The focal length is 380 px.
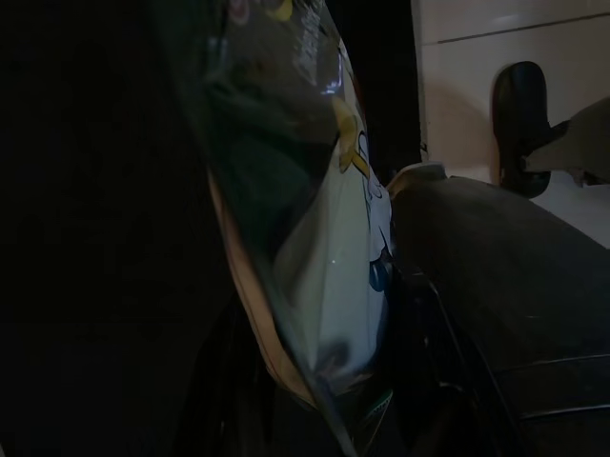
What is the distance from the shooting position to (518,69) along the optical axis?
21.32 inches

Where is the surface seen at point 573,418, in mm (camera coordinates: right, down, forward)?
(58, 41, 83)

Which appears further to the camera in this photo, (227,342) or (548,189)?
(548,189)

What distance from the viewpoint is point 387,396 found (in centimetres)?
8.4

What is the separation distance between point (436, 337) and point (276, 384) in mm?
32

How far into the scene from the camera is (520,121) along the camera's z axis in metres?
0.549

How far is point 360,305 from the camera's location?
75 mm

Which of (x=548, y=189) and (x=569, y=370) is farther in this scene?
(x=548, y=189)

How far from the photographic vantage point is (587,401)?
0.085 meters

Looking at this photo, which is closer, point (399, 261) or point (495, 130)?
point (399, 261)

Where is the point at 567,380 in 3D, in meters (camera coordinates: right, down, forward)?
(0.061, 0.035, 0.089)

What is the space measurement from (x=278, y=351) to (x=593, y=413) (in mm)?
73

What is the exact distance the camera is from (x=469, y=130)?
56.0cm

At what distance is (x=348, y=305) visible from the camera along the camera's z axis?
7.2 cm

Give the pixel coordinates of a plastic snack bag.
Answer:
(315, 248)

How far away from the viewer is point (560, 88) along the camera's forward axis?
1.753 ft

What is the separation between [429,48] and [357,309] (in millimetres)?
557
